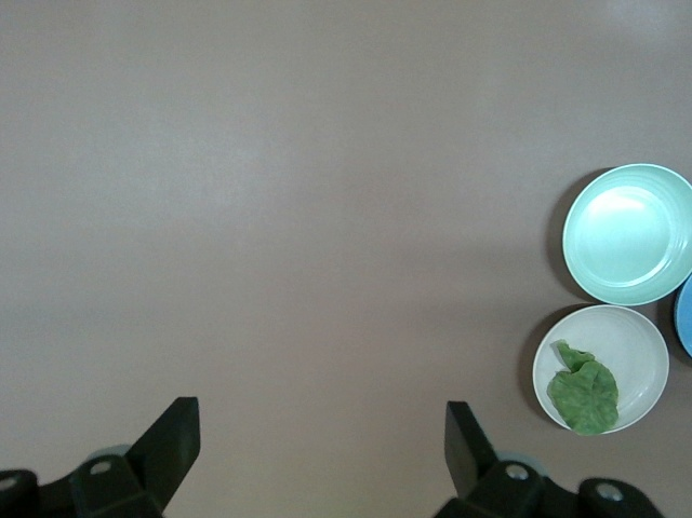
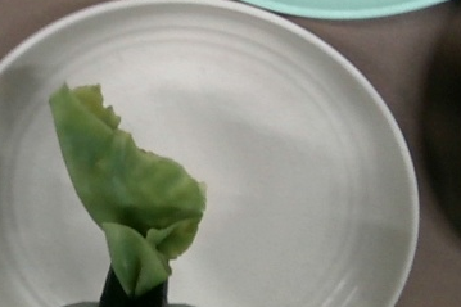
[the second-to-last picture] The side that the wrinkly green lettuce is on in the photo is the right.
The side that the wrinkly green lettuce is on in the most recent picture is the left.
